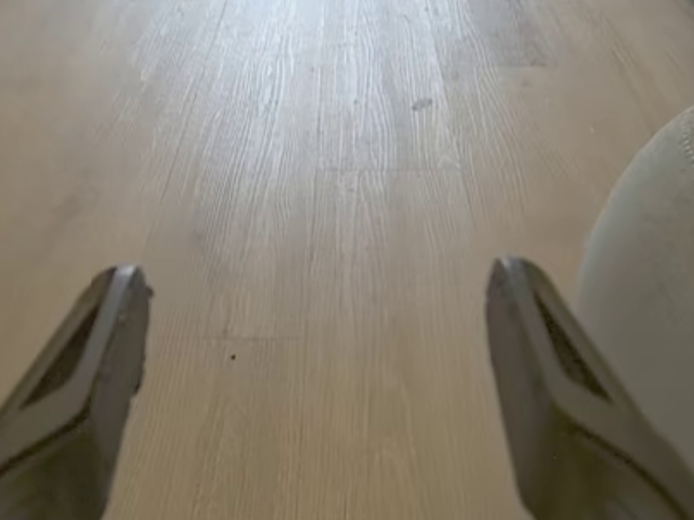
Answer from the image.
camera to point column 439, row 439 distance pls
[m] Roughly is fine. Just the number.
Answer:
0.72
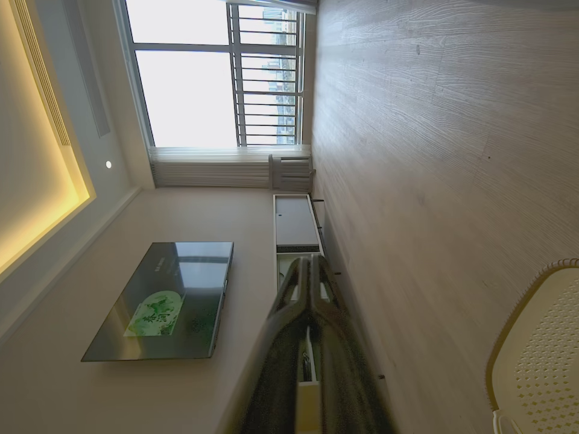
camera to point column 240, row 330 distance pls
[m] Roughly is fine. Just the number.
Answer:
2.05
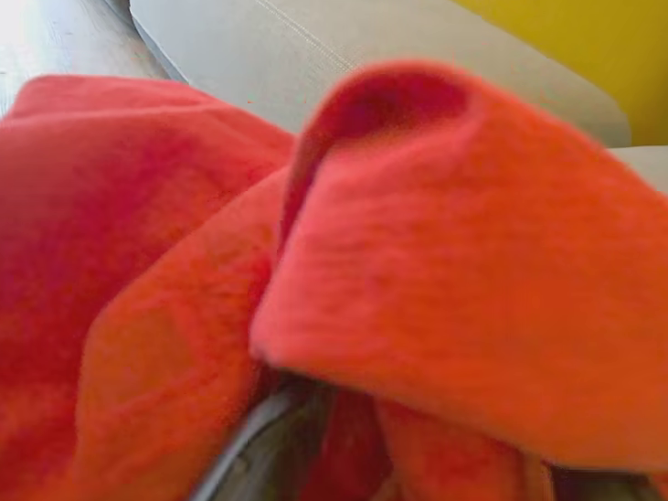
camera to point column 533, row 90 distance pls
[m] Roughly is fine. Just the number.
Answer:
0.53
